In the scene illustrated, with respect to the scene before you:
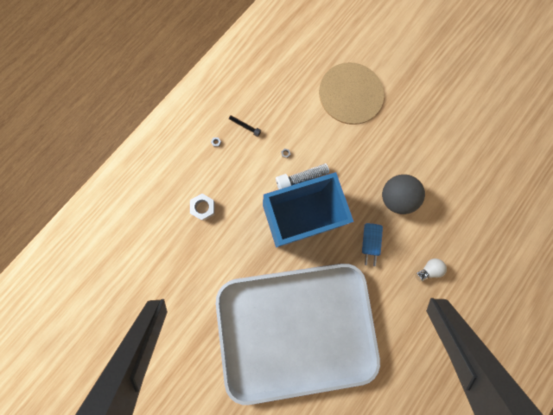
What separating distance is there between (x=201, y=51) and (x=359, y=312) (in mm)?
1463

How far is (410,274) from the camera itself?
18.54 inches

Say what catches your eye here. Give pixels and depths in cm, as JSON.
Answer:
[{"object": "bolt", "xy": [301, 176], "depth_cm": 46.5}, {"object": "bin", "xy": [306, 209], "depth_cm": 47.5}, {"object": "ball", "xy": [403, 194], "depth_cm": 43.2}, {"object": "plug", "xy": [371, 241], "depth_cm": 45.7}, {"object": "nut", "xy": [195, 203], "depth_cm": 45.6}, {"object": "tray", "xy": [295, 333], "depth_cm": 44.7}]

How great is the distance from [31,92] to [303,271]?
163.3 cm

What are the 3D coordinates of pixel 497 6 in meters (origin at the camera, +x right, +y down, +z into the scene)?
(0.372, -0.339, 0.549)

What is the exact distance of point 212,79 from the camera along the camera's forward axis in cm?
50.2

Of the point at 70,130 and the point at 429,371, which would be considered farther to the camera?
the point at 70,130

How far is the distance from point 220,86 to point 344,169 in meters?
0.23

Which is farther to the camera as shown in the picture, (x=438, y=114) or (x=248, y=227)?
(x=438, y=114)

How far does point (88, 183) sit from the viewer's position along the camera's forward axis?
467 millimetres

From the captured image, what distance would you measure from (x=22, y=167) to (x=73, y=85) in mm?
426

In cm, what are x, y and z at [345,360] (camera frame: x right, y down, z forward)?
(9.4, 21.0, 44.5)

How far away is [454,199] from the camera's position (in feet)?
1.61

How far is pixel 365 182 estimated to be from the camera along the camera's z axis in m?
0.49

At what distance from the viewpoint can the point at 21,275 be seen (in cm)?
44.3

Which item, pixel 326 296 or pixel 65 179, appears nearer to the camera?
pixel 326 296

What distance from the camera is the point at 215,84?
1.643 feet

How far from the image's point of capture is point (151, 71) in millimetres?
1499
